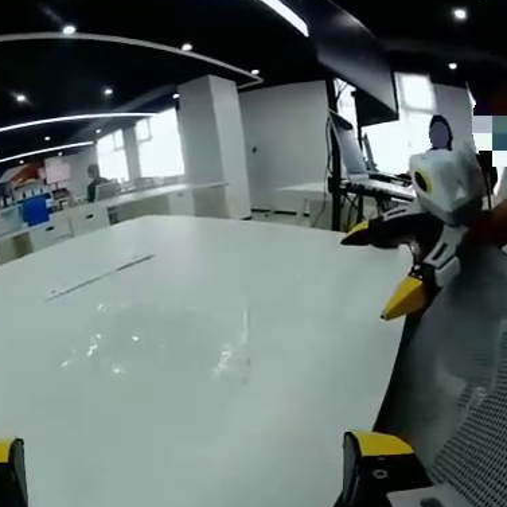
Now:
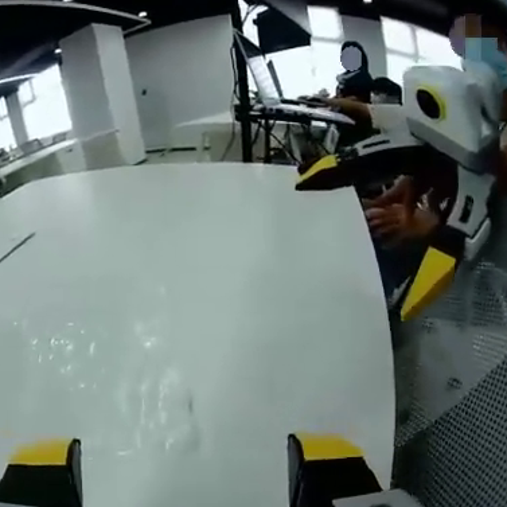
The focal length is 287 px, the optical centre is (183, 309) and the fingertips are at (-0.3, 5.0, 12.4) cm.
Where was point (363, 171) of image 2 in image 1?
[386, 232]
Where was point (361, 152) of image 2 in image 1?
[385, 218]
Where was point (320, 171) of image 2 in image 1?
[358, 231]
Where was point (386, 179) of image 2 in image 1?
[400, 238]
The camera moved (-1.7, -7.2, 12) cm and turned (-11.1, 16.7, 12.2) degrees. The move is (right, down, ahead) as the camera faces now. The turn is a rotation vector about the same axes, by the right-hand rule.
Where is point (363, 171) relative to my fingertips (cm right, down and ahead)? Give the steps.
Same point in image 1: (386, 232)
Lens distortion: too large to triangulate
Estimated depth ≈ 18.8 cm
Right of the camera ≈ 15.4 cm
Down from the camera ≈ -11.8 cm
From the fingertips = (right, down, depth) - fingertips = (15.4, -11.8, 18.8) - (-0.3, 5.0, 12.4) = (15.7, -16.8, 6.4) cm
Would the fingertips close on that exact spot? no
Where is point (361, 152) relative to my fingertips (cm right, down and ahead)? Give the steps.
Same point in image 1: (385, 218)
Lens distortion: too large to triangulate
Estimated depth ≈ 18.0 cm
Right of the camera ≈ 14.9 cm
Down from the camera ≈ -13.2 cm
From the fingertips = (right, down, depth) - fingertips = (14.9, -13.2, 18.0) - (-0.3, 5.0, 12.4) = (15.2, -18.2, 5.6) cm
Would the fingertips close on that exact spot? no
